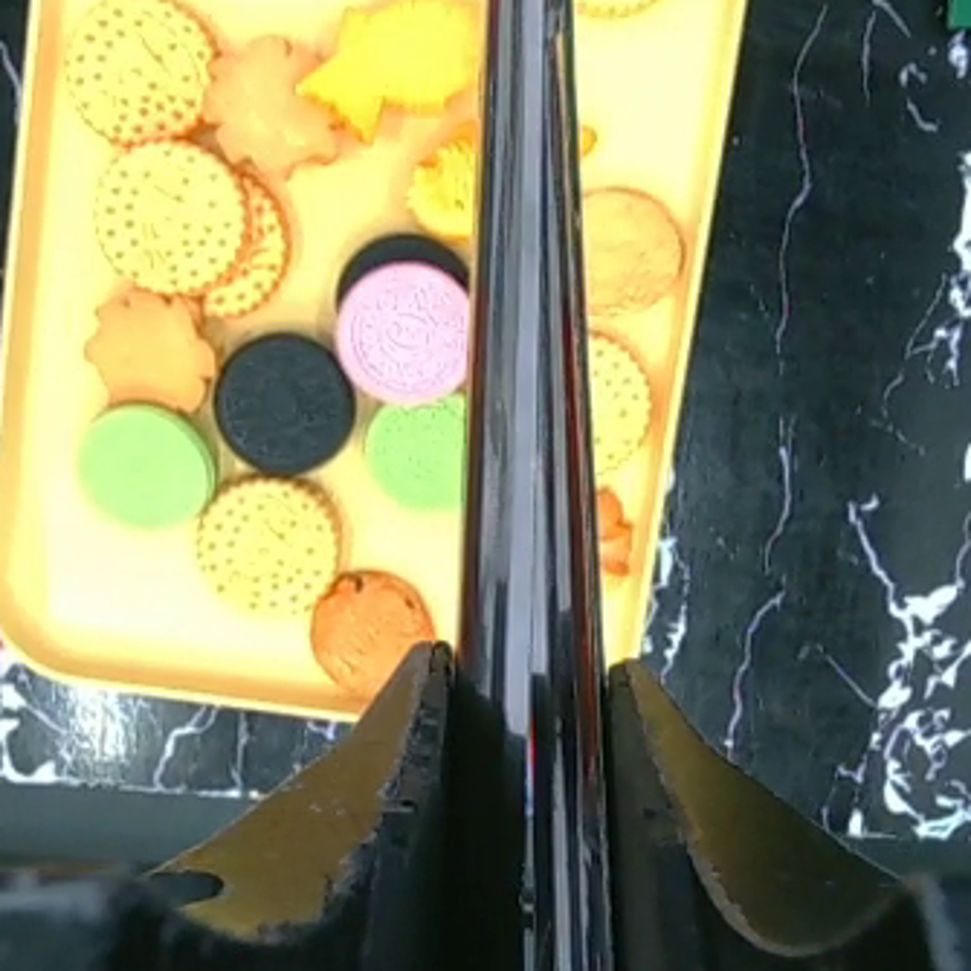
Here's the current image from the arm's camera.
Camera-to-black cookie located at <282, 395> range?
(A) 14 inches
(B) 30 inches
A
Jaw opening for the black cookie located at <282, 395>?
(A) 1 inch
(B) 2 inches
B
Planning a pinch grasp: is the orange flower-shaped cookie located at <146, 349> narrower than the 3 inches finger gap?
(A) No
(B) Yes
B
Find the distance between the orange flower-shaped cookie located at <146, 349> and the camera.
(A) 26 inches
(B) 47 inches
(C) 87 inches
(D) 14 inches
D
